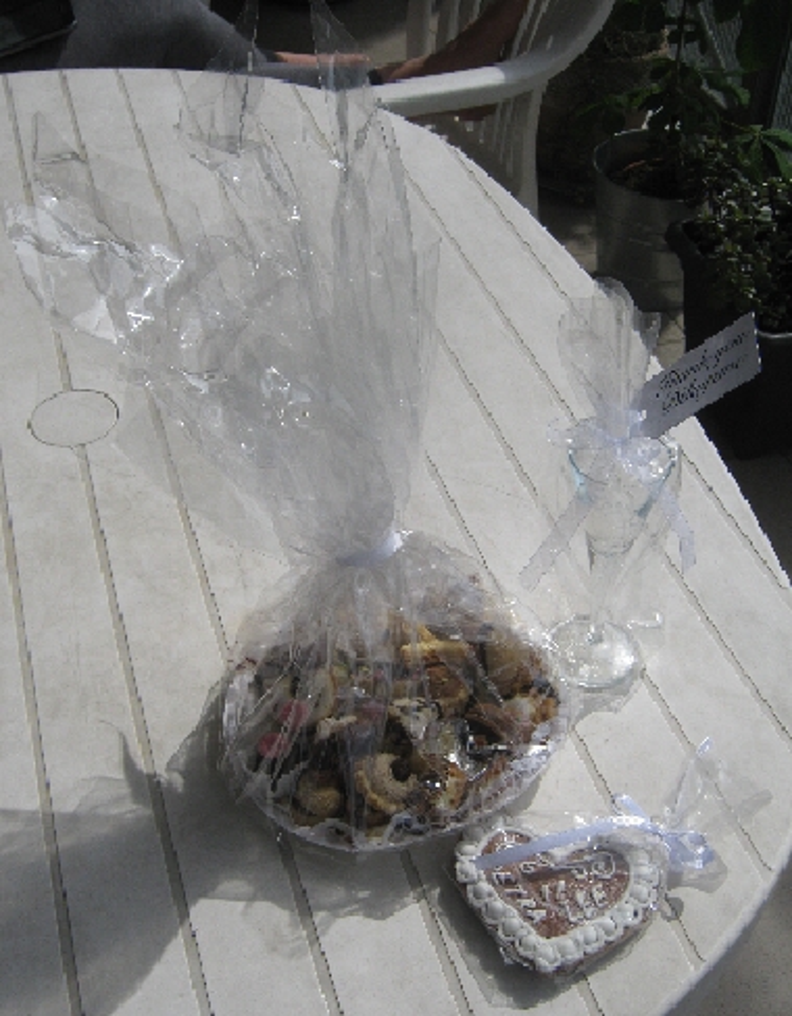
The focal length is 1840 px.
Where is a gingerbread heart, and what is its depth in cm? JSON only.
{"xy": [559, 896], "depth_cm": 91.2}
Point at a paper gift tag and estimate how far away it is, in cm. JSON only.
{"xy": [701, 377], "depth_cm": 95.3}
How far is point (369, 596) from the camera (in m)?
0.932
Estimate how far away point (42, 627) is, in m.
1.059
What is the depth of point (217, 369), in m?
0.901
